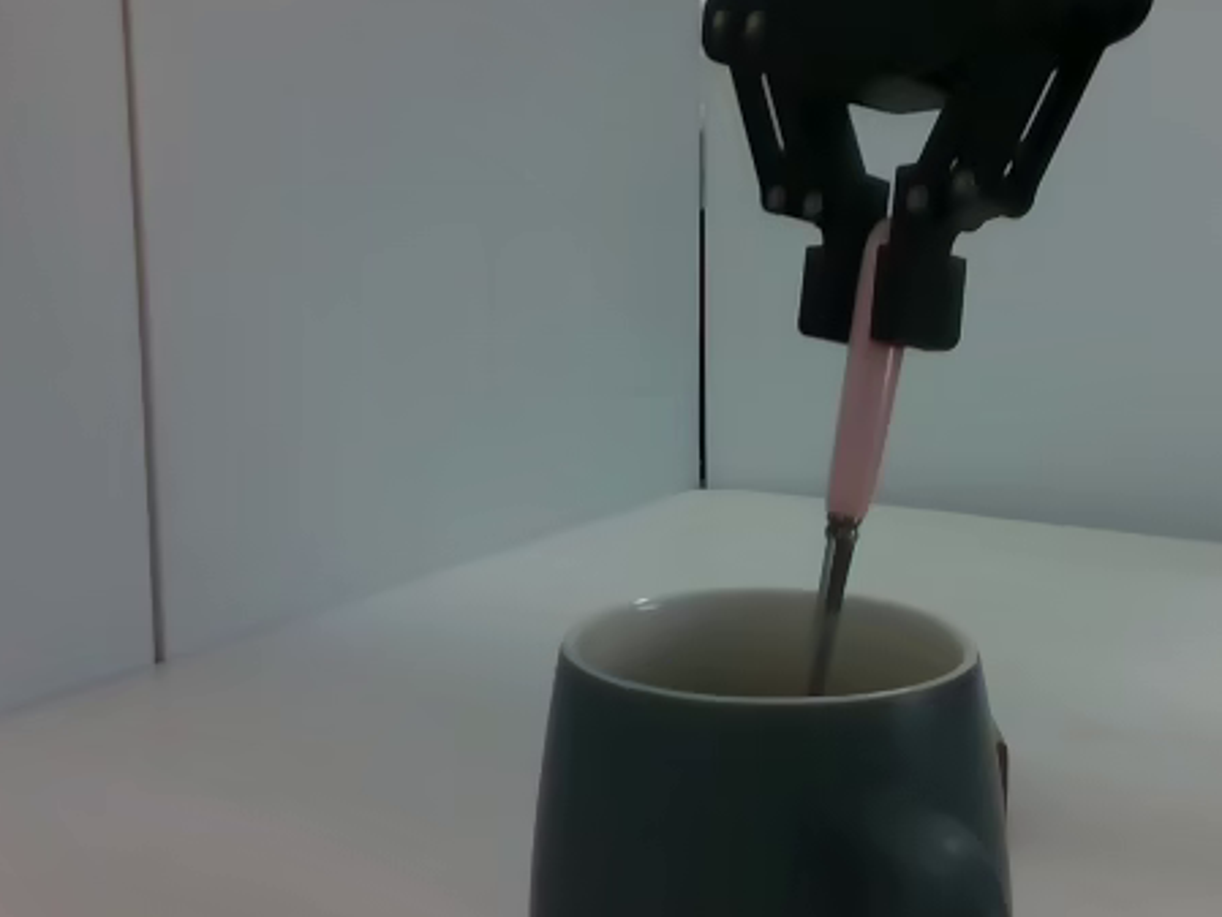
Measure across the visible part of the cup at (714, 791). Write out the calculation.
Actual size ~ 8.2 cm
Edges: (540, 791), (1002, 791)
Size in pixels = 1002 - 540 = 462 px
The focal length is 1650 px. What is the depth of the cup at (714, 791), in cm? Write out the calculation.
Distance = focal length * actual size / size in pixels = 1650 * 8.2 / 462 = 29.3 cm
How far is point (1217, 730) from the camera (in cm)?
54.1
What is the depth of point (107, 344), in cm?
58.9
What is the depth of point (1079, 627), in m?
0.663
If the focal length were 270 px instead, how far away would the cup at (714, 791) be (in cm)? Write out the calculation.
Distance = focal length * actual size / size in pixels = 270 * 8.2 / 462 = 4.8 cm
